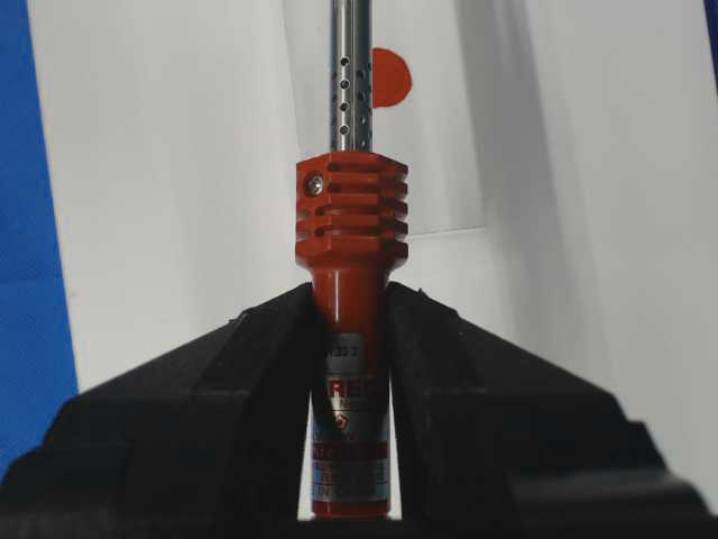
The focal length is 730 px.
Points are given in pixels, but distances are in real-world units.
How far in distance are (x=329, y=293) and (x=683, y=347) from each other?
0.468ft

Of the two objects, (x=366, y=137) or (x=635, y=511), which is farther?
(x=366, y=137)

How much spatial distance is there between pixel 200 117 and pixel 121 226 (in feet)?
0.14

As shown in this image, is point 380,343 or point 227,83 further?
point 227,83

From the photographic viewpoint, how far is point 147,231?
0.24 meters

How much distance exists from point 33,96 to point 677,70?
0.21m

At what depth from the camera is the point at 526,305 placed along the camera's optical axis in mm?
236

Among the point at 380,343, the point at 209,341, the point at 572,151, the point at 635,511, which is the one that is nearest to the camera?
the point at 635,511

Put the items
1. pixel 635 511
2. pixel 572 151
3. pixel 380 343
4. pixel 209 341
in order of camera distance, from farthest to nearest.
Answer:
pixel 572 151 → pixel 380 343 → pixel 209 341 → pixel 635 511

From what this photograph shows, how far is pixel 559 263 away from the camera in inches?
9.30

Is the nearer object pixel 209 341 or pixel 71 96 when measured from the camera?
pixel 209 341

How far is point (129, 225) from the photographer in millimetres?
241

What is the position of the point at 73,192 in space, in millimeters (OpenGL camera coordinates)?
(-93, 29, -241)

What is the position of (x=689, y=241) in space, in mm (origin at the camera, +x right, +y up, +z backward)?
(108, 12, -235)

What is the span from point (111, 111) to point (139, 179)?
24 millimetres

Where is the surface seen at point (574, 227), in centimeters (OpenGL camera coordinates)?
(7.1, 1.7, -23.6)

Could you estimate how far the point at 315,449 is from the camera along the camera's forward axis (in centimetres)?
14.5

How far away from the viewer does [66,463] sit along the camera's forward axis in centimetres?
7.0

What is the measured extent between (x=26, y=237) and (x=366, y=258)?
15.3 cm

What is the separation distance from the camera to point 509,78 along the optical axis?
0.24 meters

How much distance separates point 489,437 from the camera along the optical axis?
7.4 centimetres

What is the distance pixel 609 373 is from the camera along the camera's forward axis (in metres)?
0.23

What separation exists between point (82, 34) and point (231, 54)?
0.05m
